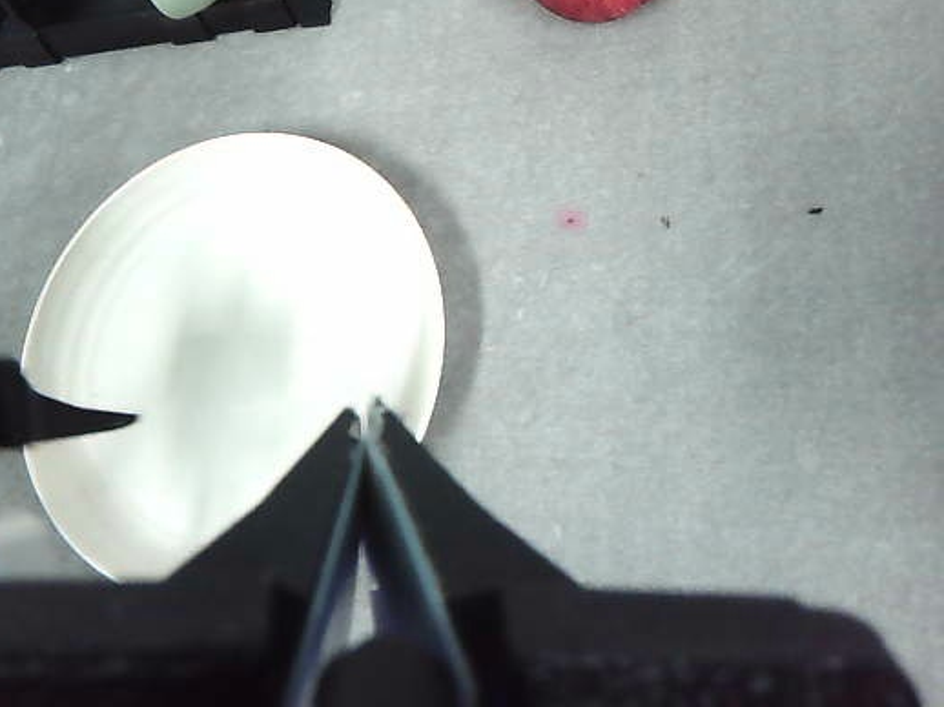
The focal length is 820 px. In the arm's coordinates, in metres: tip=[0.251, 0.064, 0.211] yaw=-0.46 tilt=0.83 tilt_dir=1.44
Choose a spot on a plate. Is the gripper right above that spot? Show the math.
Plate: pixel (236, 327)
Where the gripper would land: (549, 537)
Offset right in the image ≈ -0.136 m
Offset up in the image ≈ 0.096 m
Image right, in the arm's axes = (cos(yaw), sin(yaw)) = (cos(-0.46), sin(-0.46)) = (0.896, -0.444)
Image up, in the arm's axes = (-sin(yaw), cos(yaw)) = (0.444, 0.896)
Move = offset right × image right + offset up × image up = -0.136 × (0.896, -0.444) + 0.096 × (0.444, 0.896) = (-0.079, 0.146) m
Goal = tip + move = (0.251, 0.064) + (-0.079, 0.146) = (0.172, 0.210) m
Length of the move = √((-0.079)² + 0.146²) = 0.166 m
Lined up (within 0.02 m)? 0.166 ≥ 0.02, so no
